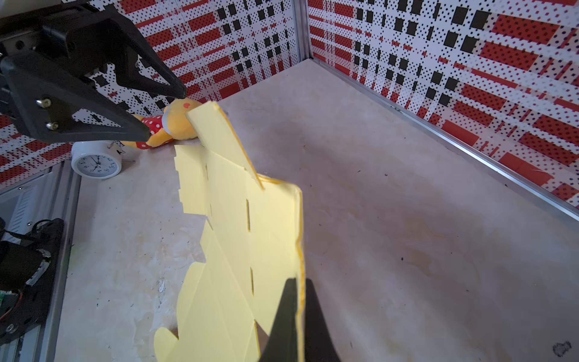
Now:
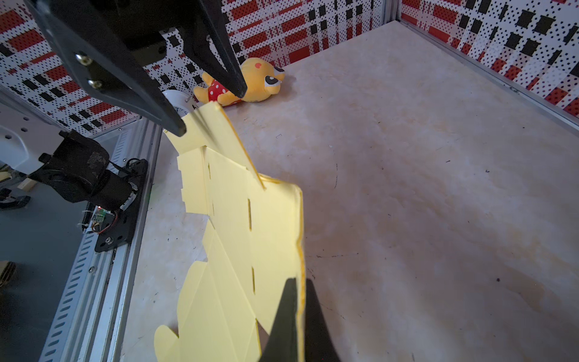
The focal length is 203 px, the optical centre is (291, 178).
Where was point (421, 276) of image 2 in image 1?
[349, 272]
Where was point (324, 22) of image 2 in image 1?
[248, 61]
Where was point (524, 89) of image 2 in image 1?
[403, 108]
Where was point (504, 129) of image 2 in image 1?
[393, 140]
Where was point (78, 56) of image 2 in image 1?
moved
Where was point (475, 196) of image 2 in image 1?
[380, 196]
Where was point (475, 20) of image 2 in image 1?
[363, 59]
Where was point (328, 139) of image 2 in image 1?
[263, 166]
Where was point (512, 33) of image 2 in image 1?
[387, 69]
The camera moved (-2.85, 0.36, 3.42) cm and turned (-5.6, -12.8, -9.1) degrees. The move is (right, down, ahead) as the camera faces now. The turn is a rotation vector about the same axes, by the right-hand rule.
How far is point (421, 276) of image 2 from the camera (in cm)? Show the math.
Same point in image 1: (349, 272)
Lens distortion: small, but non-square pixels can throw off triangulation
Estimated depth ≈ 24.6 cm
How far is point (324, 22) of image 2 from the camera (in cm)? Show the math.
Same point in image 1: (248, 61)
Lens distortion: small, but non-square pixels can throw off triangulation
Estimated depth ≈ 59.2 cm
